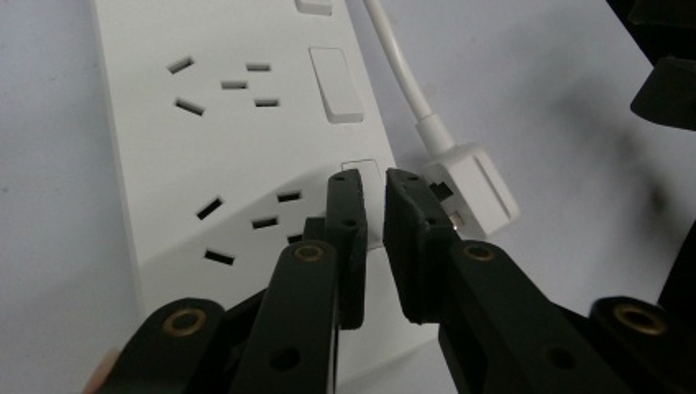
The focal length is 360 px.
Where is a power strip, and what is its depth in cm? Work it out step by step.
Location: (245, 114)
Edge pixels: (123, 206), (393, 160)
Apparent size = sqrt((393 - 123)**2 + (206 - 160)**2) = 274 px
Actual size ~ 8.3 cm
Depth = focal length * actual size / apparent size = 360 * 8.3 / 274 = 10.9 cm
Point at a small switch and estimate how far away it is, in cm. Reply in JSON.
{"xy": [342, 104], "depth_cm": 12.1}
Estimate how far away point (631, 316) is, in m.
0.059
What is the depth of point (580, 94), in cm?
25.3
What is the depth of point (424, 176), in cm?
15.9
